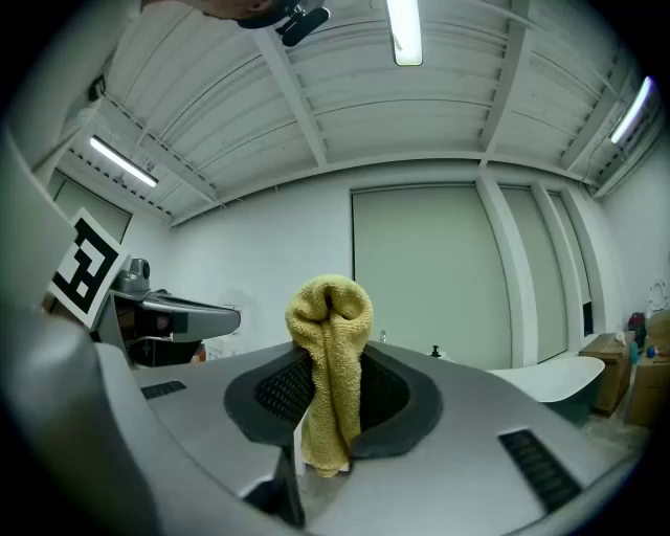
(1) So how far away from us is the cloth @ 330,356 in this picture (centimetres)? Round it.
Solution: 8 centimetres
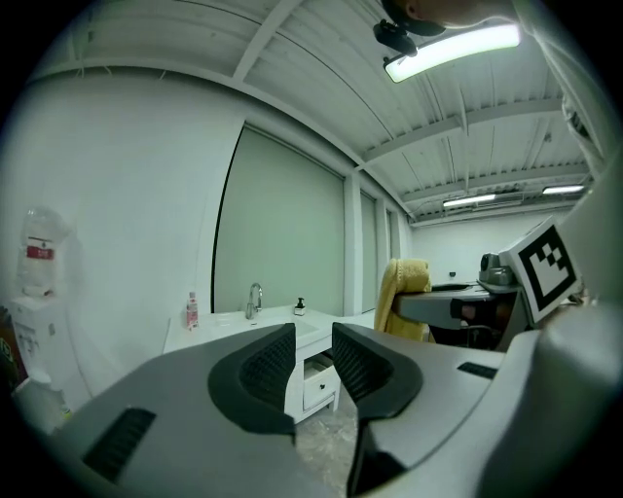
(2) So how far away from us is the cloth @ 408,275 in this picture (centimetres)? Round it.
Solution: 15 centimetres
